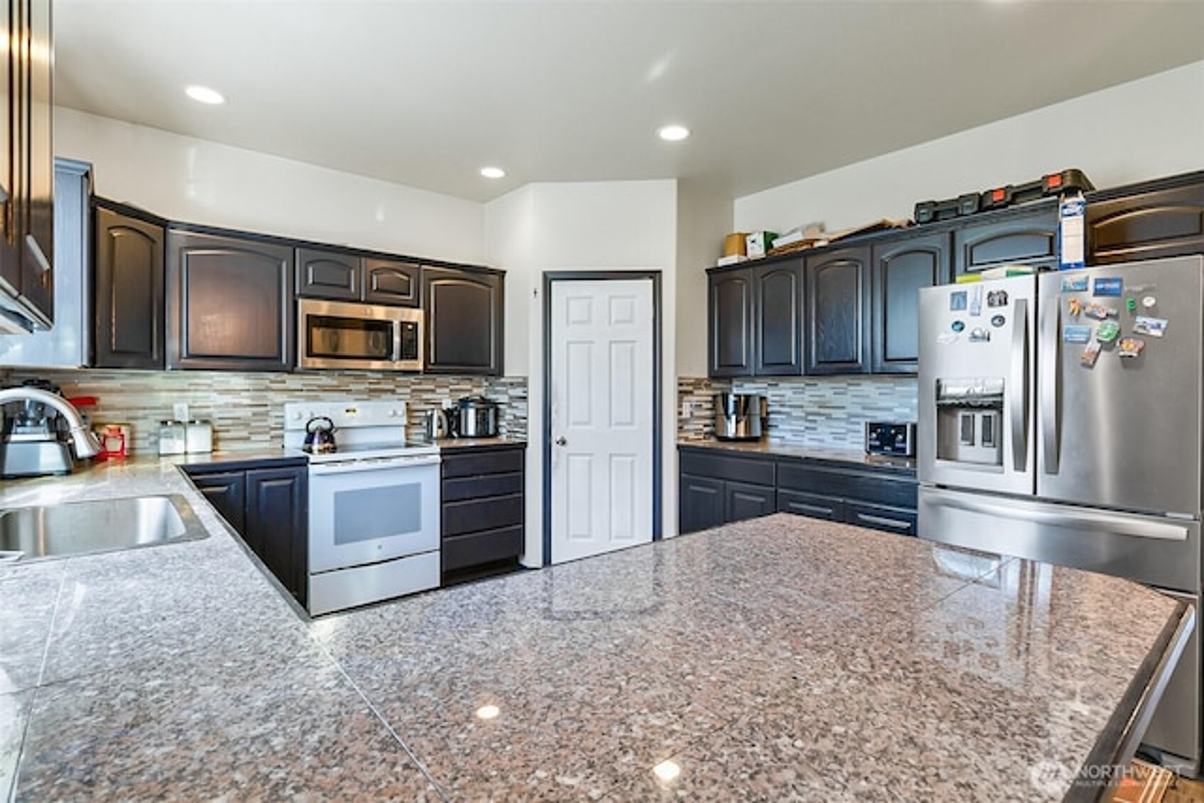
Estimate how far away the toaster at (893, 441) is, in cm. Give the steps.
Endpoints: (864, 438), (916, 438)
Physical span ≈ 27.8 cm
Span in the image = 916 - 864 = 52 px
Focal length ≈ 620 px
Depth = focal length * physical span / span in the image = 620 * 27.8 / 52 = 331.5 cm
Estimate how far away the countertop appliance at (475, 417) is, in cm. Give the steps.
Endpoints: (456, 417), (498, 417)
Physical span ≈ 29.3 cm
Span in the image = 498 - 456 = 42 px
Depth = focal length * physical span / span in the image = 620 * 29.3 / 42 = 432.5 cm
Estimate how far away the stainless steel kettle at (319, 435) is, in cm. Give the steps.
Endpoints: (319, 415), (319, 453)
Physical span ≈ 22.1 cm
Span in the image = 453 - 415 = 38 px
Depth = focal length * physical span / span in the image = 620 * 22.1 / 38 = 360.6 cm
